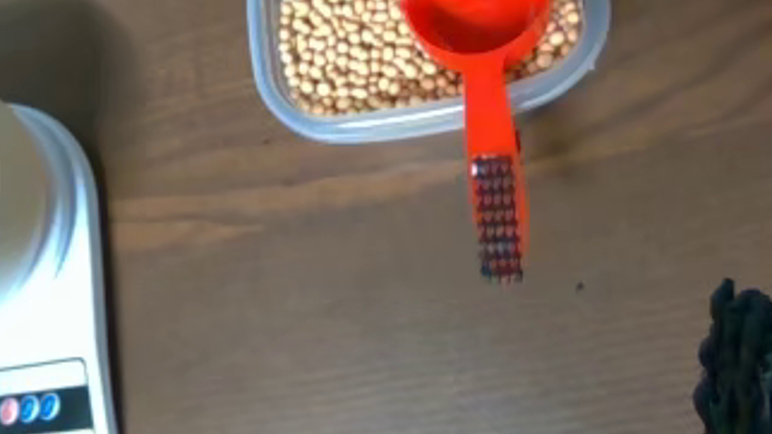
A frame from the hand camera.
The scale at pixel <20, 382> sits 39.7 centimeters from the gripper's fingertips.
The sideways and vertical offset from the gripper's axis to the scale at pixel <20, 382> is 15.7 centimeters left and 25.1 centimeters down.
